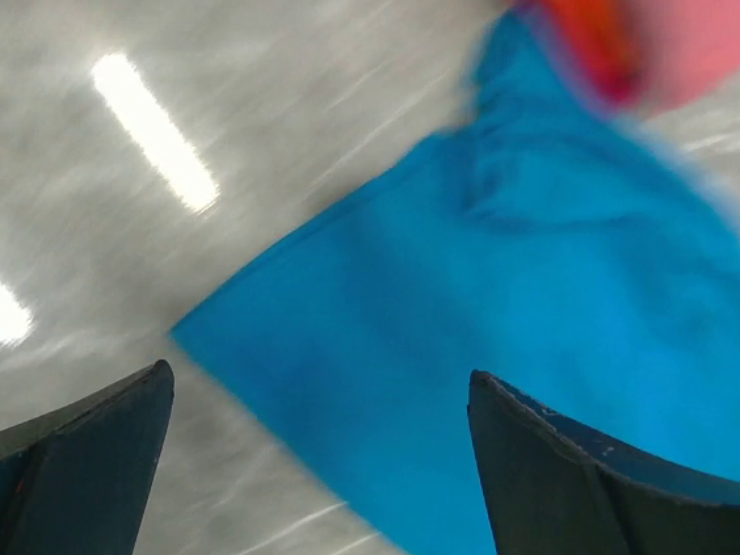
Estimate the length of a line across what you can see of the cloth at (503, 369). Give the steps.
Actual span ≈ 28.7 cm
Endpoints: (355, 510), (694, 190)
Span in the image = √((694 − 355)² + (510 − 190)²) = 466 px
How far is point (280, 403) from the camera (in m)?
0.256
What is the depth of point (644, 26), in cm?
23.6
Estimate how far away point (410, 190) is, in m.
0.259
